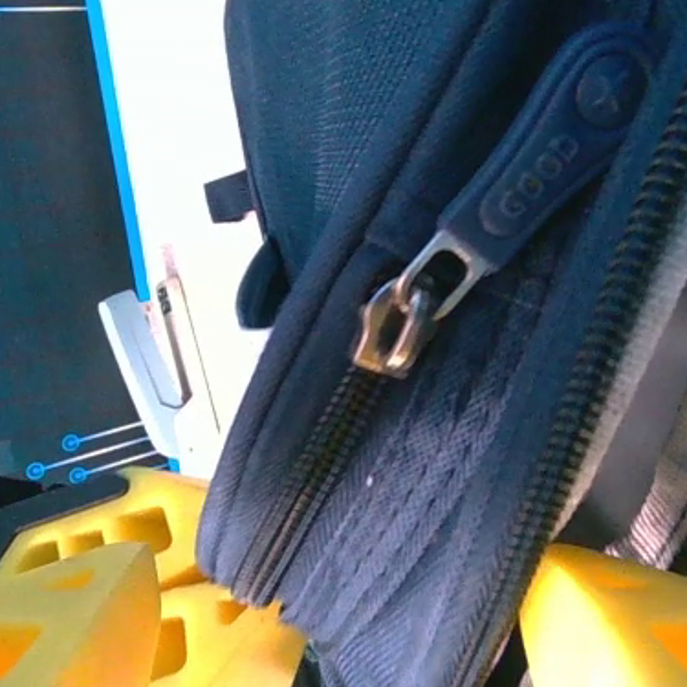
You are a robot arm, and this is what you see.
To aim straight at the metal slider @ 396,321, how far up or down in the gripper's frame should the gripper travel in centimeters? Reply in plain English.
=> I'd say 2.9 cm up.
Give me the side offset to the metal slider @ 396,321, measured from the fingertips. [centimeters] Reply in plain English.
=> My estimate is 0.8 cm to the right.
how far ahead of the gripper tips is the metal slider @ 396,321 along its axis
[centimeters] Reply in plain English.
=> Around 1.7 cm forward.
